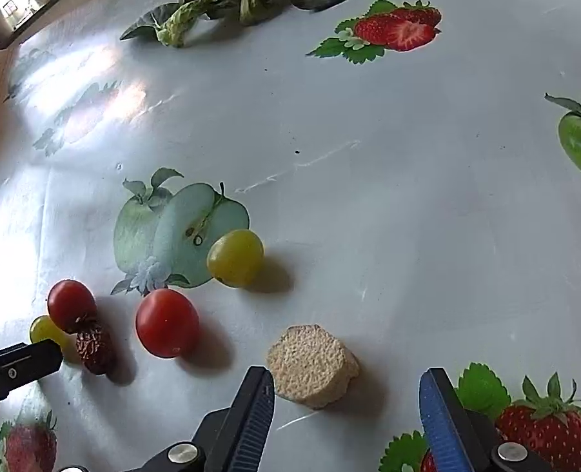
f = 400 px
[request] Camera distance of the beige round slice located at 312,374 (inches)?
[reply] It's 5.1 inches away.
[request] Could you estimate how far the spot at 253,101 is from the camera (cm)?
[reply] About 24.1 centimetres.
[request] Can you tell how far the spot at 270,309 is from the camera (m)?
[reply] Approximately 0.169 metres.
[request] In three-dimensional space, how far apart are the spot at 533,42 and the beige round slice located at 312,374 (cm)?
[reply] approx 23.3 centimetres
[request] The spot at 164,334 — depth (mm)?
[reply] Looks like 161 millimetres.
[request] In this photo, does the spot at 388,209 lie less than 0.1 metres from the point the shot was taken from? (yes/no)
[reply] no
